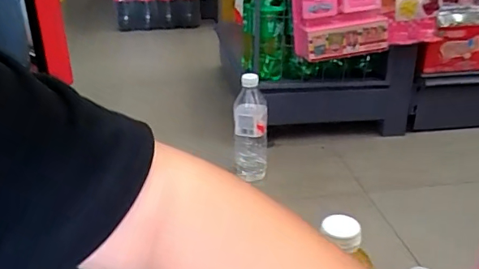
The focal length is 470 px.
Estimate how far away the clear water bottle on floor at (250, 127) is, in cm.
97.8
